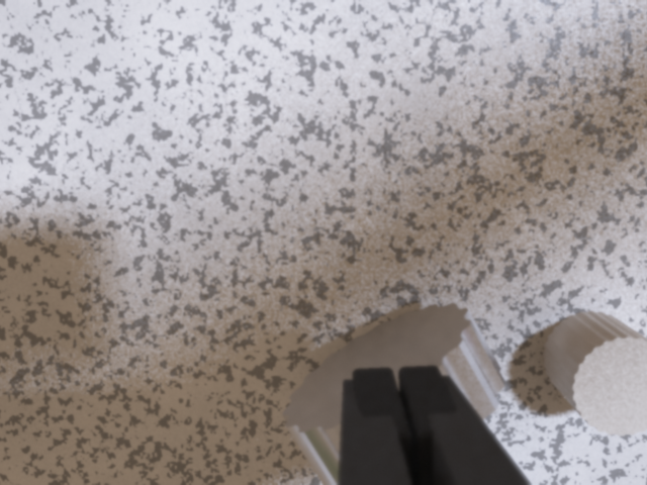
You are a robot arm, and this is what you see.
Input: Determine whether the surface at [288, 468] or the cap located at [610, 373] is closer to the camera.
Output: the cap located at [610, 373]
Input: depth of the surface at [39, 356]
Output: ~16.3 cm
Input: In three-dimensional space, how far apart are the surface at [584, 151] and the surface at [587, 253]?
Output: ~2.6 cm
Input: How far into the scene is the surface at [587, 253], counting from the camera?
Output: ~15.3 cm
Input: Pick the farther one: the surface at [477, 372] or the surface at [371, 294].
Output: the surface at [371, 294]
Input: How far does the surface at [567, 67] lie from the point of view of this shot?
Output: ~14.5 cm
